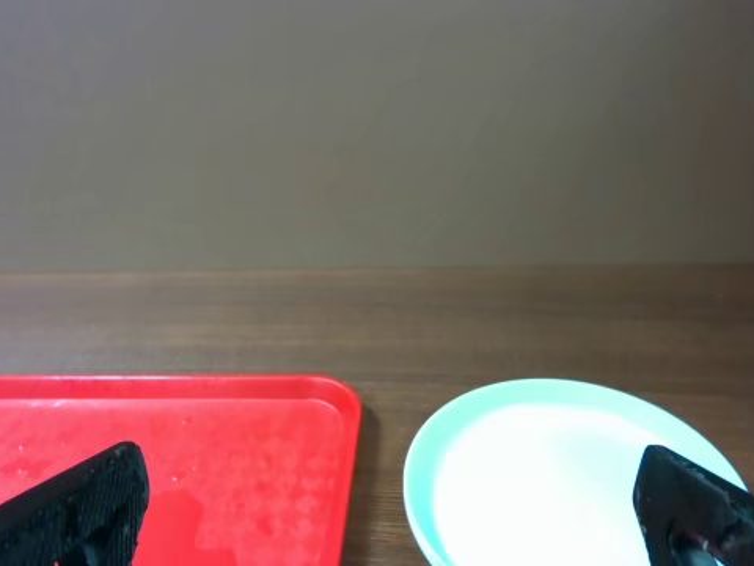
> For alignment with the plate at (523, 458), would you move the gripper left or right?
Right
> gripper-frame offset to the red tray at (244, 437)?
10.7 centimeters left, 18.3 centimeters down, 21.3 centimeters forward
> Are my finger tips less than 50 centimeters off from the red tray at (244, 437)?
Yes
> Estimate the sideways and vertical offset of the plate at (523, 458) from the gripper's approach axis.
8.6 centimeters right, 17.4 centimeters down
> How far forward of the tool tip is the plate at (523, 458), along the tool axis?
Around 18.5 centimeters
